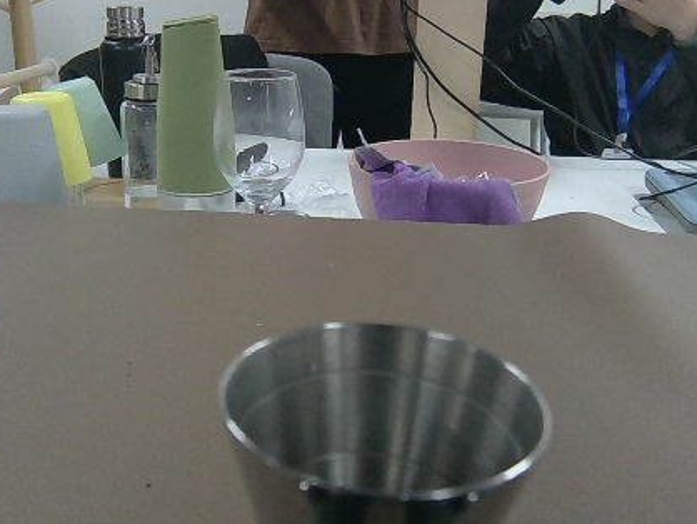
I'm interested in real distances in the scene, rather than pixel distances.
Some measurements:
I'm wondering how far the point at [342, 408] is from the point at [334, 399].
The distance separating the point at [334, 399] and the point at [342, 408] is roughly 2 mm.

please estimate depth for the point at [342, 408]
Relative to the camera, the point at [342, 408] sits at a depth of 132 mm.

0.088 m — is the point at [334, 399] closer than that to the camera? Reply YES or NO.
NO.

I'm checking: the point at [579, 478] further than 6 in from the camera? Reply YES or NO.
YES.

